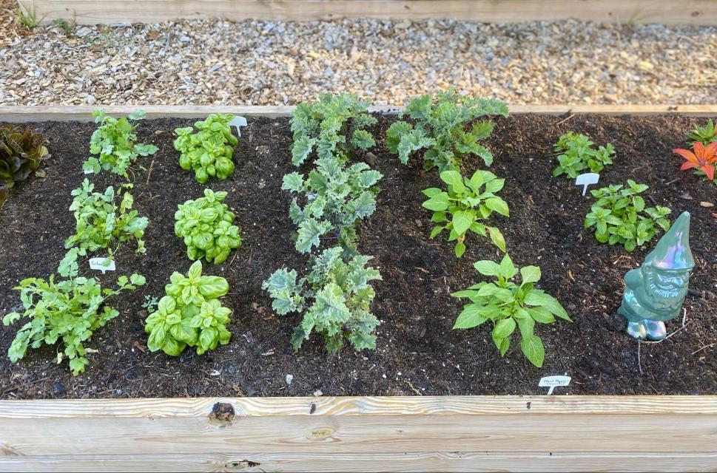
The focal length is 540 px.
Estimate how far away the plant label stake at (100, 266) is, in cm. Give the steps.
Opposite edges: (89, 265), (115, 265)
True size ~ 11.1 cm
Size in the image = 115 - 89 = 26 px
Depth = focal length * true size / size in the image = 540 * 11.1 / 26 = 230.5 cm
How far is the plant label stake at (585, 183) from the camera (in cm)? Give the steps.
Opposite edges: (582, 193), (599, 175)
True size ~ 11.9 cm
Size in the image = sqrt((599 - 582)**2 + (193 - 175)**2) = 25 px
Depth = focal length * true size / size in the image = 540 * 11.9 / 25 = 257.0 cm
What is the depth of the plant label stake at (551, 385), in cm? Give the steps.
Opposite edges: (538, 385), (571, 377)
True size ~ 11.8 cm
Size in the image = sqrt((571 - 538)**2 + (385 - 377)**2) = 34 px
Depth = focal length * true size / size in the image = 540 * 11.8 / 34 = 187.4 cm
